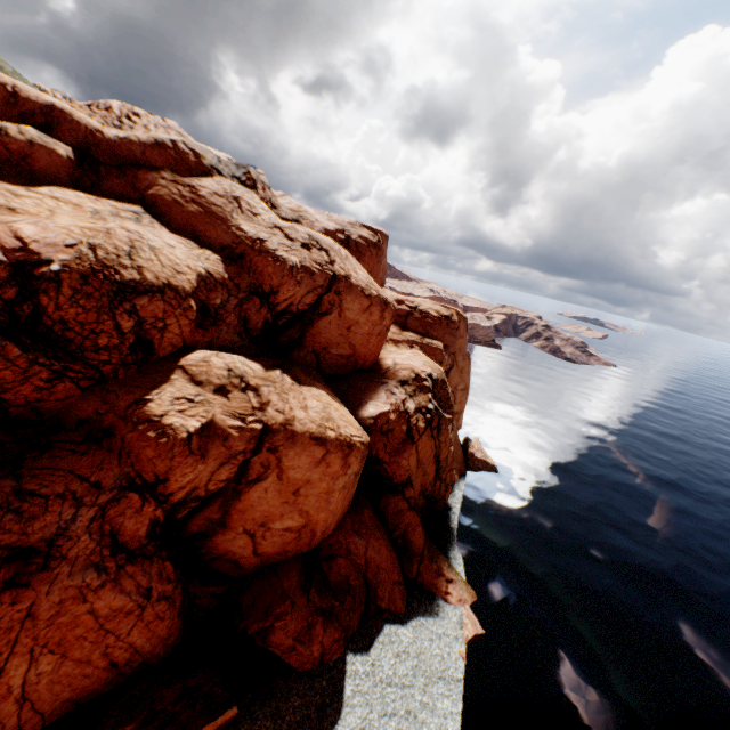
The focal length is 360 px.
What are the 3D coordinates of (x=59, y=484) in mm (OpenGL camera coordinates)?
(-14106, -5511, -16875)

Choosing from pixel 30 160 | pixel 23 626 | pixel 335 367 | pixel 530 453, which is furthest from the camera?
pixel 530 453

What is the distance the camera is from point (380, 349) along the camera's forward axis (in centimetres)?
3912

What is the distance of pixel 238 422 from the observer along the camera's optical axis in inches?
853

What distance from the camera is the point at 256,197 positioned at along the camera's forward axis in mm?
32406

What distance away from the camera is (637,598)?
117 ft

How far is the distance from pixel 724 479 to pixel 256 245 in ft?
286

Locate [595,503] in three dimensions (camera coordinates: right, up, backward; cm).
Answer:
(3144, -1887, -4969)

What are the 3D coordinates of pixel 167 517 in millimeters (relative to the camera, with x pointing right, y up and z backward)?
(-10852, -8350, -20016)

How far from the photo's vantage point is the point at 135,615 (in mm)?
18578

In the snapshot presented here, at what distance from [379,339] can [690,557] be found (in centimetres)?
4535

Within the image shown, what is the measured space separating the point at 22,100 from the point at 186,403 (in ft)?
80.1

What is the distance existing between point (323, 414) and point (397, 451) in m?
9.34

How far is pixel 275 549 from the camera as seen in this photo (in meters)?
25.0

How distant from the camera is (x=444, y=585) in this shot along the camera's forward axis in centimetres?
3106

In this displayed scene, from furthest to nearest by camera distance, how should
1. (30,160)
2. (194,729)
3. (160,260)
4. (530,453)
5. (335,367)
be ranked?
1. (530,453)
2. (335,367)
3. (30,160)
4. (160,260)
5. (194,729)

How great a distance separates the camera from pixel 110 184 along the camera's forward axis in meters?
27.1

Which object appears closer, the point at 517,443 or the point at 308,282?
the point at 308,282

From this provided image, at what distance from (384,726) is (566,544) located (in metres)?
28.9

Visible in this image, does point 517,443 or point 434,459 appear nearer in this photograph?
point 434,459

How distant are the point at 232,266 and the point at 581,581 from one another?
1723 inches

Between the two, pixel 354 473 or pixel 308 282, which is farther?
pixel 308 282

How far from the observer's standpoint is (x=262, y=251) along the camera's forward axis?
29.0 meters
